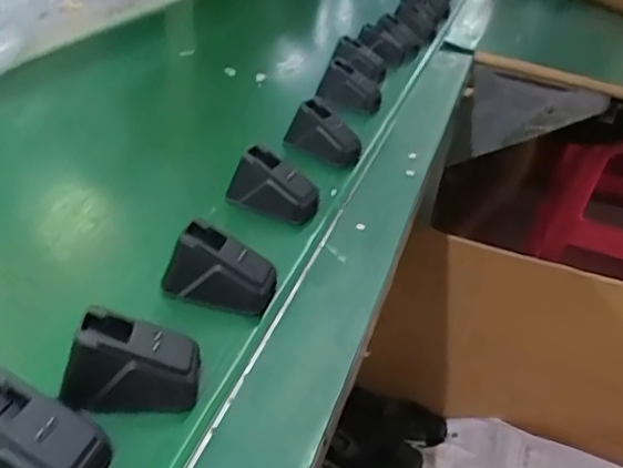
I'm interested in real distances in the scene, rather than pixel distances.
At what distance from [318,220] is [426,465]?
498mm

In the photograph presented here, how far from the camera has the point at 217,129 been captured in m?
1.427

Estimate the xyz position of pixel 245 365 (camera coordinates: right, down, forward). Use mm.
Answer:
(-38, 75, 359)

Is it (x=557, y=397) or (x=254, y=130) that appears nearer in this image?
(x=557, y=397)

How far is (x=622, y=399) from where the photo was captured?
0.832 meters

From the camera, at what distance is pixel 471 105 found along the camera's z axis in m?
0.959

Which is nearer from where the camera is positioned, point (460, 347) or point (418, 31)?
point (460, 347)

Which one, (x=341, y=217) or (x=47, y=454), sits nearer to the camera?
(x=47, y=454)

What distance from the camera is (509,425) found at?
2.924ft

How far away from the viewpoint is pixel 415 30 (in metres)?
1.015

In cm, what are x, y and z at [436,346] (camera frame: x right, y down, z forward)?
(18.1, 16.4, 91.2)

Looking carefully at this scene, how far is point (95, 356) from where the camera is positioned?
0.311 meters

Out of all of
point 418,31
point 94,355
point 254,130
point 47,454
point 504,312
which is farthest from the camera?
point 254,130

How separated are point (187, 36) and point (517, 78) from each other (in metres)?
0.546

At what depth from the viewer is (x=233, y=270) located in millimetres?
387

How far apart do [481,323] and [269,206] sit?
1.571 feet

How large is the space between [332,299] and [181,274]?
0.328 ft

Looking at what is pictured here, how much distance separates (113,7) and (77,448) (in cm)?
77.5

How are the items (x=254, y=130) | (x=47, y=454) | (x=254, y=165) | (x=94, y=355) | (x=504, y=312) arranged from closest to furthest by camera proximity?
(x=47, y=454) < (x=94, y=355) < (x=254, y=165) < (x=504, y=312) < (x=254, y=130)

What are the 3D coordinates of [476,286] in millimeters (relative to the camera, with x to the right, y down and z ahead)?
(215, 69, 820)

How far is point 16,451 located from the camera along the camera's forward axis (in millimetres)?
267

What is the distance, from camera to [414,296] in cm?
87.8

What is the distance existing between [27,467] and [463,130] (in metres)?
0.918
